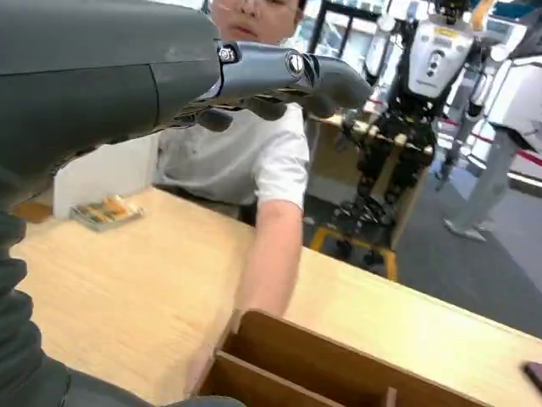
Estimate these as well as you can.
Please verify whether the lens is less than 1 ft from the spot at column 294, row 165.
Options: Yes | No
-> No
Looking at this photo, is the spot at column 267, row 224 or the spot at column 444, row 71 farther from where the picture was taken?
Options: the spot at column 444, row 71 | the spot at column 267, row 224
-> the spot at column 444, row 71
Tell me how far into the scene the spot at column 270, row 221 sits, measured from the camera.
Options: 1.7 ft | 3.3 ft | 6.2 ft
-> 1.7 ft
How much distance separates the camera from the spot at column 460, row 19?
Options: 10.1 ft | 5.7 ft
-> 5.7 ft
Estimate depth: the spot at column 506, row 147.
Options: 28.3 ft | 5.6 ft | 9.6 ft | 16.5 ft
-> 9.6 ft
